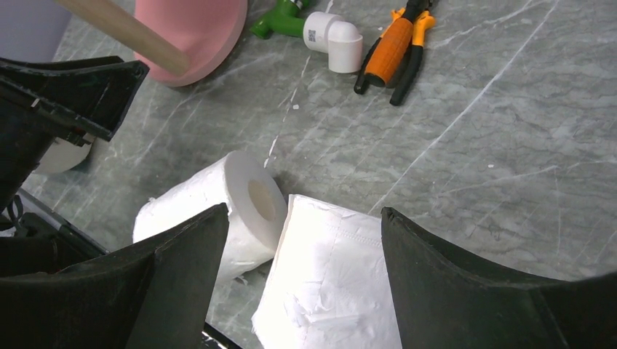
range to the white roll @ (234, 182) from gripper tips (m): 0.122
